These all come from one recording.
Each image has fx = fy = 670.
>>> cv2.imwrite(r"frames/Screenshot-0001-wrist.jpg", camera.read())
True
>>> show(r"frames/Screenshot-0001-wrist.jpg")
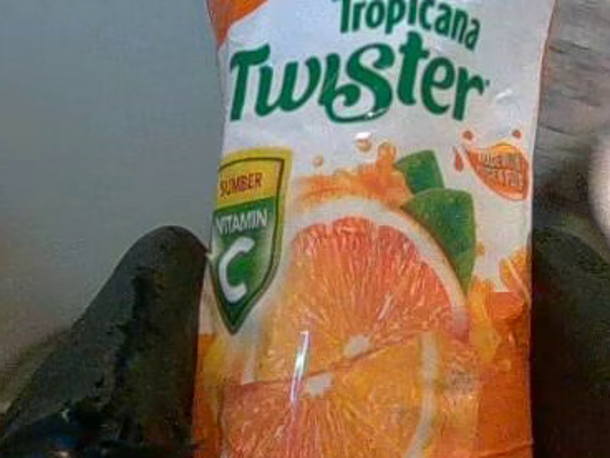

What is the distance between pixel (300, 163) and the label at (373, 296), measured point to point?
Approximately 17 mm.
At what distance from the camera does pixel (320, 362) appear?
Approximately 72 mm.
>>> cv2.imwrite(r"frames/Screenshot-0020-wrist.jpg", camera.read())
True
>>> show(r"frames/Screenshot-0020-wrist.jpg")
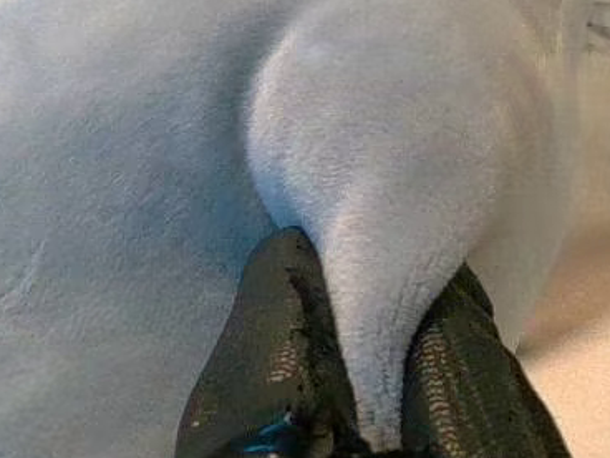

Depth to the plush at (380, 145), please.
Approximately 85 mm.
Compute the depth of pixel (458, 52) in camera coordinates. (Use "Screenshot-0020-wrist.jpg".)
Approximately 102 mm.
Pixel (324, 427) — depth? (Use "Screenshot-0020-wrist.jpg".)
Approximately 61 mm.
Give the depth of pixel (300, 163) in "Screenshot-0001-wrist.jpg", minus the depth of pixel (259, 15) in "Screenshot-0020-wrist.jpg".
-36 mm.
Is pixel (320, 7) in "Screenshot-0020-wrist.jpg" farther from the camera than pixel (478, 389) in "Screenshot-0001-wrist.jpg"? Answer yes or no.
Yes.
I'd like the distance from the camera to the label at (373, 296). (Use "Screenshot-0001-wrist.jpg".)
Approximately 73 mm.
